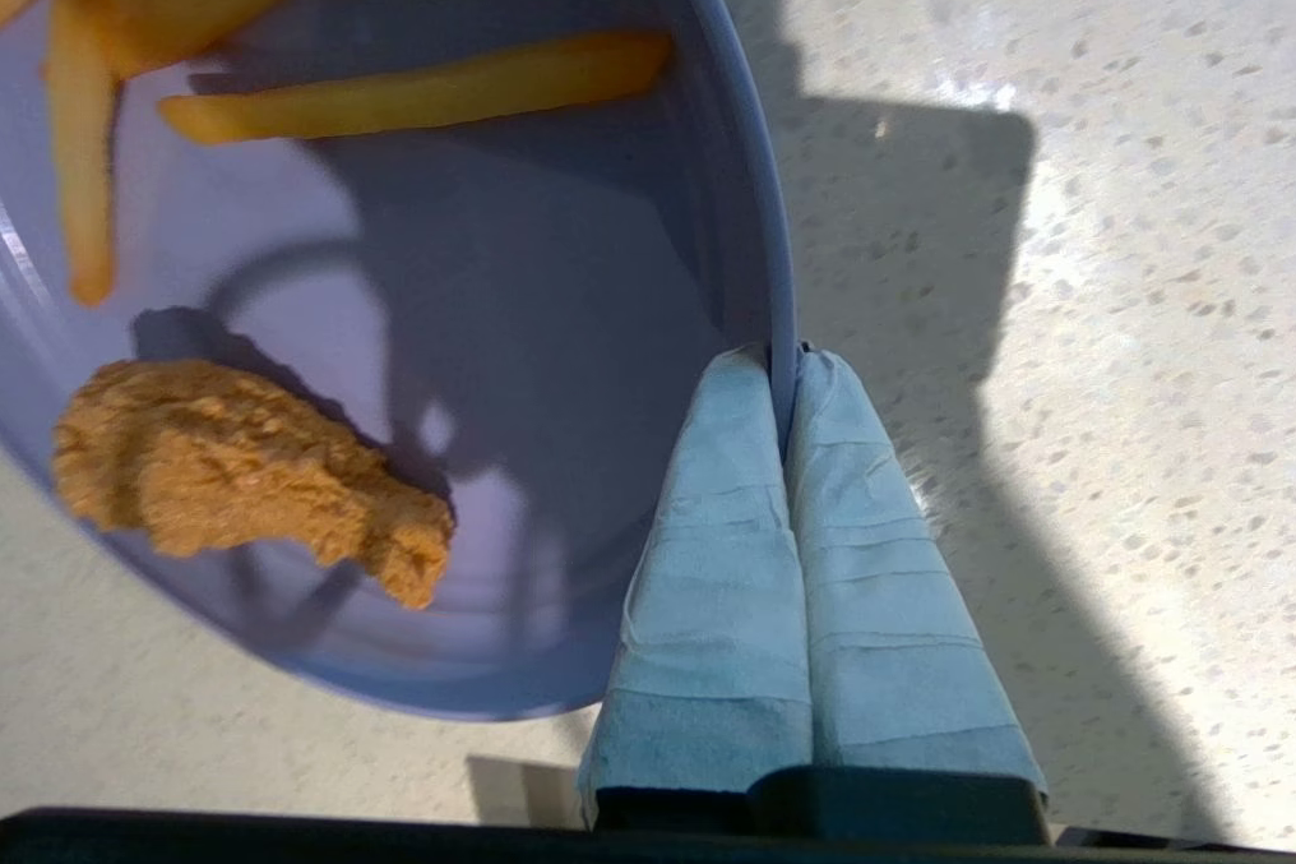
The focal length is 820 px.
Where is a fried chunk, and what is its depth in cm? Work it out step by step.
Pixel: (245, 475)
Opposite edges: (240, 546), (275, 383)
Apparent size = √((275 − 240)² + (546 − 383)²) = 167 px
Physical size ≈ 3.6 cm
Depth = focal length × physical size / apparent size = 820 × 3.6 / 167 = 17.7 cm
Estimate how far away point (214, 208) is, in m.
0.174
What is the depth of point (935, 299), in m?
0.163
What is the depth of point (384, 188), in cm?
16.7
